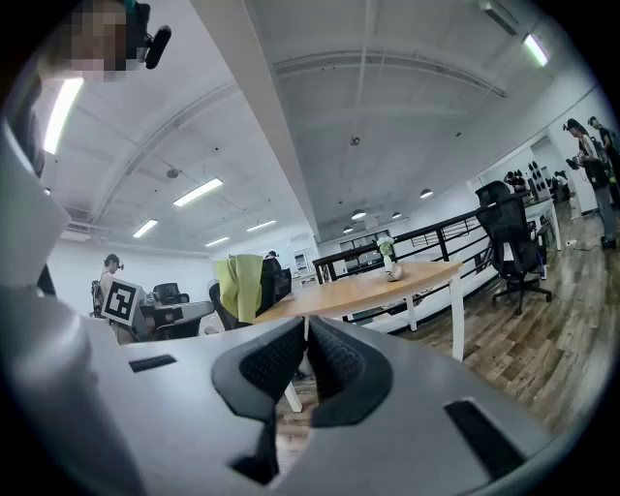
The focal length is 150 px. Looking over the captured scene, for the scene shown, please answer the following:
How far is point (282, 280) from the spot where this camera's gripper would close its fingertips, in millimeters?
1528

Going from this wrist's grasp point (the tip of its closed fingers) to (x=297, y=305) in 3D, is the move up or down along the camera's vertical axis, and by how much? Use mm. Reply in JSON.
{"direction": "down", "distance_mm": 331}

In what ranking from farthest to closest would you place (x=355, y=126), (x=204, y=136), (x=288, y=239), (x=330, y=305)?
(x=288, y=239), (x=355, y=126), (x=204, y=136), (x=330, y=305)

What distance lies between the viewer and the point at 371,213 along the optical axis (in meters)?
7.101

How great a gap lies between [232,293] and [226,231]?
250.53 inches

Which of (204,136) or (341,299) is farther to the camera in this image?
(204,136)

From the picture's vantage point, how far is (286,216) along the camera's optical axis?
20.077ft

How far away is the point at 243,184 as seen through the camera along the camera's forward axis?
394.5 cm

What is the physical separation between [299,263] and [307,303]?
5.136 meters

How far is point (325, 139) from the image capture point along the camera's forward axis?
2888 millimetres

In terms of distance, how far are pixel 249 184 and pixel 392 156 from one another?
449.6cm

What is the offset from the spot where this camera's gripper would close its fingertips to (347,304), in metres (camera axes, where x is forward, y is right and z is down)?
(0.578, 0.193, 0.241)

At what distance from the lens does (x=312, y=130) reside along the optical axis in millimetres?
2573

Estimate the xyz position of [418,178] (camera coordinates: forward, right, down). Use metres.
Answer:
(4.711, 4.327, -2.656)

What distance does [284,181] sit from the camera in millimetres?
4426

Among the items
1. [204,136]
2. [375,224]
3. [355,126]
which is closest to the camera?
[204,136]

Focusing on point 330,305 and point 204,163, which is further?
point 204,163

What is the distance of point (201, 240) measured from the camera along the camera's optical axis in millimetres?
5933

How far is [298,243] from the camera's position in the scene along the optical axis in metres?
6.066

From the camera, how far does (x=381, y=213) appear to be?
7.295 m

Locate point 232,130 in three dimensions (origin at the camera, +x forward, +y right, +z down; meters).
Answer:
(2.217, -1.520, -2.256)

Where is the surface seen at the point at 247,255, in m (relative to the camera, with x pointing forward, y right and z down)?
(1.011, -0.452, 0.070)

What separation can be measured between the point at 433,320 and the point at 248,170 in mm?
4713

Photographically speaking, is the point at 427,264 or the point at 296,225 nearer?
the point at 427,264

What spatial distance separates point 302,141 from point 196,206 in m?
3.957

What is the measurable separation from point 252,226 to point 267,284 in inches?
221.36

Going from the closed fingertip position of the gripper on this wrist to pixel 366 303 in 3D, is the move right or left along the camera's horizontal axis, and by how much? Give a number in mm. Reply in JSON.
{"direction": "right", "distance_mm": 289}
